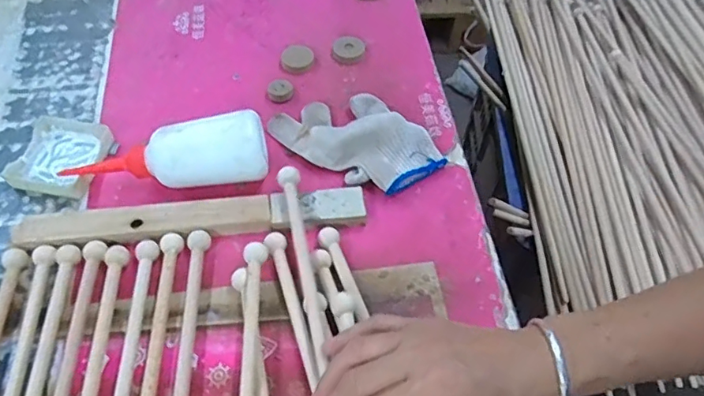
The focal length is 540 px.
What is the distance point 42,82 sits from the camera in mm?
569

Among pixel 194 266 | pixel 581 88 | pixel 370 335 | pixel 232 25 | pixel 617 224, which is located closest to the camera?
pixel 370 335

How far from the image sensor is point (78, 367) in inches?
15.86

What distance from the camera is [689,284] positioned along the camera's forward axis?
35.8 cm

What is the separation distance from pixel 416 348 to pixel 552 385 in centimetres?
8.5

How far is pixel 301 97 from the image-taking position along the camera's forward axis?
0.57 metres

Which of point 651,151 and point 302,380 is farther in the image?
point 651,151

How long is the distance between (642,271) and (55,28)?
771 mm

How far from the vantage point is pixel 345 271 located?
439 mm

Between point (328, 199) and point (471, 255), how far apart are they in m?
0.13

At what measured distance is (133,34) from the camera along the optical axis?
613mm

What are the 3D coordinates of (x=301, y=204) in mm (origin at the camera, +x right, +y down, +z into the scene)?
(-44, 6, 471)

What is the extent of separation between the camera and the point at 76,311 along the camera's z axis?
1.397ft

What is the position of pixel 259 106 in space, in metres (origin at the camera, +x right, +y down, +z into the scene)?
(-0.096, -0.095, 0.561)

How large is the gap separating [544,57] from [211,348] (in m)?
0.72

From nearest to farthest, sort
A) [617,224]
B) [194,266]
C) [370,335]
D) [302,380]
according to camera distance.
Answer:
[370,335] < [302,380] < [194,266] < [617,224]

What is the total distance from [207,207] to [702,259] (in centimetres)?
62.3

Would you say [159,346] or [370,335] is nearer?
[370,335]

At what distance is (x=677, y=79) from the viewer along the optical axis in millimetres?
860

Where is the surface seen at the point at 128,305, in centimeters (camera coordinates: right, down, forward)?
(-17.7, 8.5, 43.0)

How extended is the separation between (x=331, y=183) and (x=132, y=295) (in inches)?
7.61

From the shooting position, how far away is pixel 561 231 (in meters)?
0.73

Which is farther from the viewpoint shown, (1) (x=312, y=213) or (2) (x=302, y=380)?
(1) (x=312, y=213)
